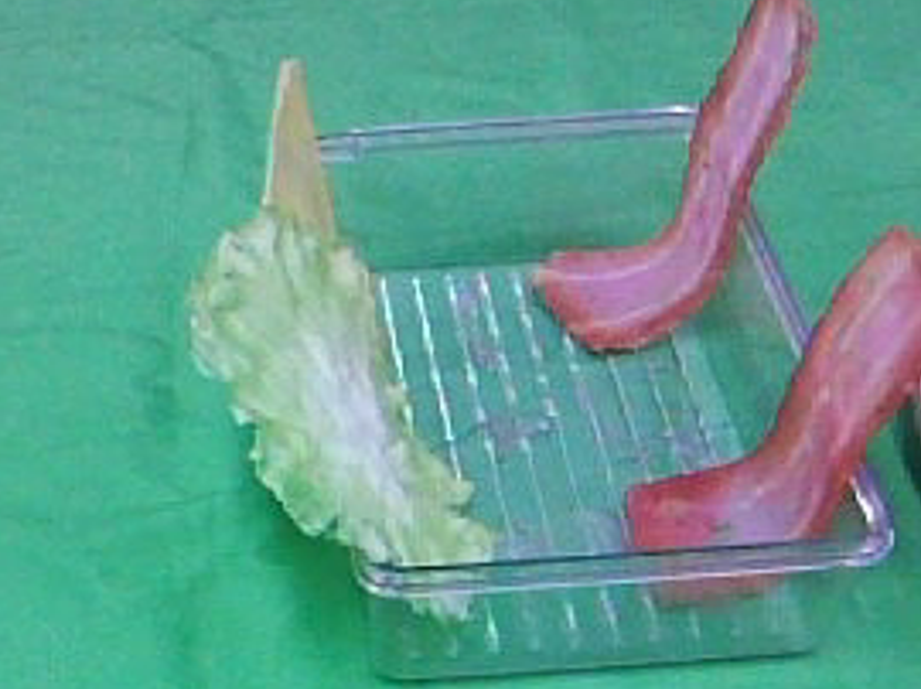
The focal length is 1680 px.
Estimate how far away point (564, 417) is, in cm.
51.4
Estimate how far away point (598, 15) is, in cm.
66.7
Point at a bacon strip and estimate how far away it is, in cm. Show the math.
Location: (619, 298)
Endpoints: (578, 339), (814, 43)
Size in pixels = sqrt((814 - 578)^2 + (339 - 43)^2) = 379 px
True size ≈ 11.0 cm
Distance = focal length * true size / size in pixels = 1680 * 11.0 / 379 = 48.8 cm
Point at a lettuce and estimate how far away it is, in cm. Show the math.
Location: (284, 322)
Endpoints: (240, 226), (396, 560)
Size in pixels = sqrt((396 - 240)^2 + (560 - 226)^2) = 369 px
True size ≈ 9.8 cm
Distance = focal length * true size / size in pixels = 1680 * 9.8 / 369 = 44.6 cm
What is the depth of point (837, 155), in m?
0.602
